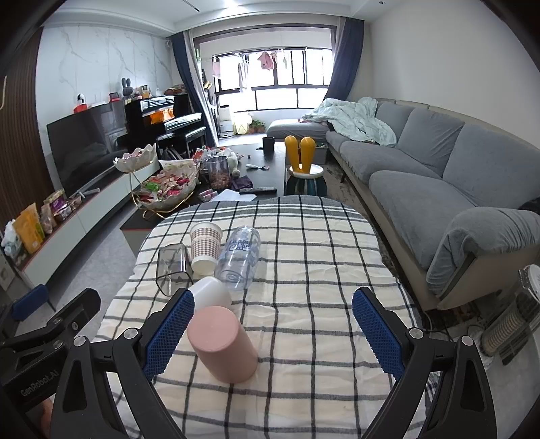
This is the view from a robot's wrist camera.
the spot at pixel (131, 287) z distance from camera: 14.4 inches
range the spot at pixel (270, 266) to the spot at pixel (131, 287): 12.4 inches
the spot at pixel (359, 277) distance to camera: 14.6 inches
the spot at pixel (232, 63) vs the spot at pixel (182, 155) farther: the spot at pixel (232, 63)
the spot at pixel (165, 183) / the spot at pixel (292, 69) distance: 172.8 inches
distance from camera to the spot at pixel (292, 69): 138.3 inches
spatial distance the spot at pixel (182, 155) to the spot at pixel (232, 63): 106.5 inches
